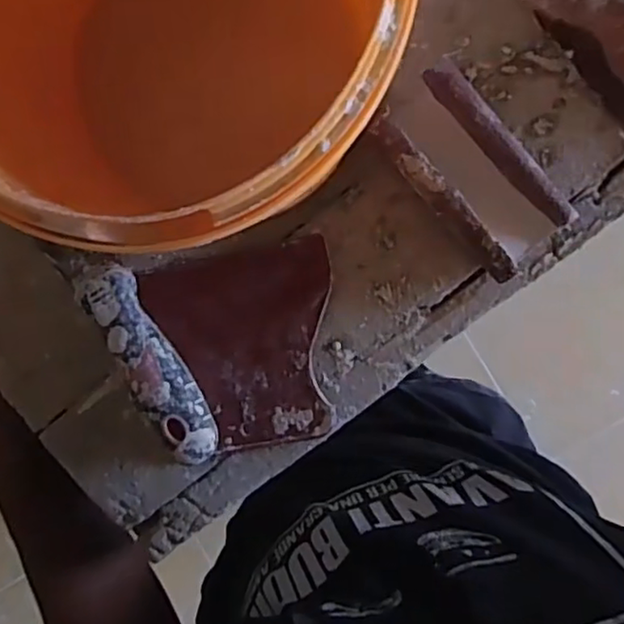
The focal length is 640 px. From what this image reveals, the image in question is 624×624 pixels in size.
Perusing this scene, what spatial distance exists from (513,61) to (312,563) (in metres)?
0.29

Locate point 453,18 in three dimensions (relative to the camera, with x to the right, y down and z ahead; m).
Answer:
(0.070, -0.146, 0.321)

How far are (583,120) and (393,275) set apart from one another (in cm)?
12.1

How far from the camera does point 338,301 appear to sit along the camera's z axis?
0.34 m

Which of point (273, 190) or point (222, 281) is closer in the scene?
point (273, 190)

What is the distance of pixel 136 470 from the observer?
0.35 m

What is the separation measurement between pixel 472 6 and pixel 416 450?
27.9 cm

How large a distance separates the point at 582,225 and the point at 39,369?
0.30m

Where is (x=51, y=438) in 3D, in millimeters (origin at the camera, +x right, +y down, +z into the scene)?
(-144, 70, 356)

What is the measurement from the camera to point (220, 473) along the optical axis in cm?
34.8

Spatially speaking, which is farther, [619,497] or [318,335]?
[619,497]

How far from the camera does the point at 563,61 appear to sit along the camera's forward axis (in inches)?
12.55

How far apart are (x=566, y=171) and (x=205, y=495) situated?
253 mm

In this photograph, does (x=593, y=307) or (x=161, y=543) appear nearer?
(x=161, y=543)

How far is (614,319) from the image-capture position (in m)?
1.40

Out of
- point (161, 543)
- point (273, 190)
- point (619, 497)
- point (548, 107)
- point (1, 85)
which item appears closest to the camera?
point (273, 190)

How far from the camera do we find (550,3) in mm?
309

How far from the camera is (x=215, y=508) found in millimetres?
351

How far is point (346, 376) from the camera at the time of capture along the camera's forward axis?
339mm

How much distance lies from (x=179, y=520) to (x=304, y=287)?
0.15 meters

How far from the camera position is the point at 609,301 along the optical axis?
1411 mm

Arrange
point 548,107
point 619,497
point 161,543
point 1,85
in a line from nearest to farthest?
1. point 1,85
2. point 548,107
3. point 161,543
4. point 619,497

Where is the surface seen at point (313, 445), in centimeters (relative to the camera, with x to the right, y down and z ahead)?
(0.1, 7.2, 34.6)
